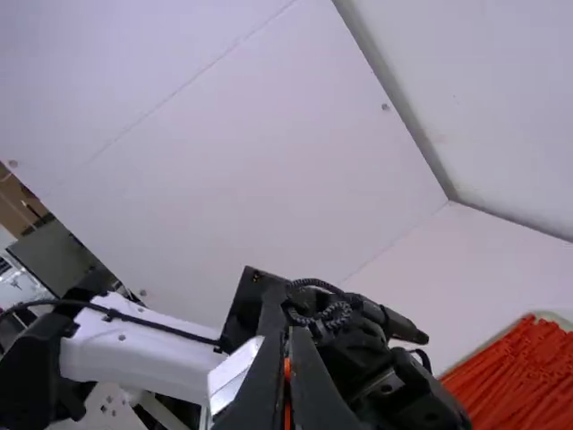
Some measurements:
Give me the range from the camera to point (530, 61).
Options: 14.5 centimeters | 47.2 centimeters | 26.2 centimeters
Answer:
47.2 centimeters
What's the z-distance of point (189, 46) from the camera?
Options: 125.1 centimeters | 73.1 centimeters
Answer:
73.1 centimeters
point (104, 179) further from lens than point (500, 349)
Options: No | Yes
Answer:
Yes
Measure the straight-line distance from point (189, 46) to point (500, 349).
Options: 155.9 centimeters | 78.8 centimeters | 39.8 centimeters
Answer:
78.8 centimeters
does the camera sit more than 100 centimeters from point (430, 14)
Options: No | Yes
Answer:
No
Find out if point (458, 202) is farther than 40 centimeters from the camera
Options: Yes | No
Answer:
Yes
